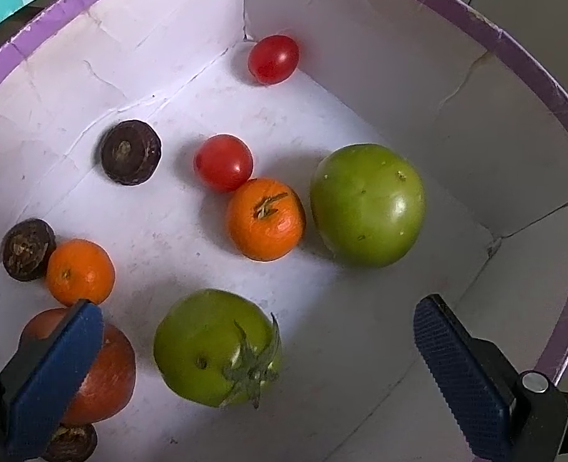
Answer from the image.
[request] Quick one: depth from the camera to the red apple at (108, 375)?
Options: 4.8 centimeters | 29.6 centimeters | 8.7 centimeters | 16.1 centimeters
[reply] 16.1 centimeters
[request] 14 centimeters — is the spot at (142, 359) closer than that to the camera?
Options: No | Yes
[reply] No
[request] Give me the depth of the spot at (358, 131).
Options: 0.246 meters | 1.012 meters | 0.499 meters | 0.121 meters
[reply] 0.246 meters
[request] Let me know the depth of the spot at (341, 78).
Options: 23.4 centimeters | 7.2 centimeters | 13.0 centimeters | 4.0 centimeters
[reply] 23.4 centimeters
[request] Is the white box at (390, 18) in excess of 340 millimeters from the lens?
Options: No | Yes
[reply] No
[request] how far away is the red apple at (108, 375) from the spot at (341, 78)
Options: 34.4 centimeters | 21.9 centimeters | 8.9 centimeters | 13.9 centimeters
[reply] 21.9 centimeters
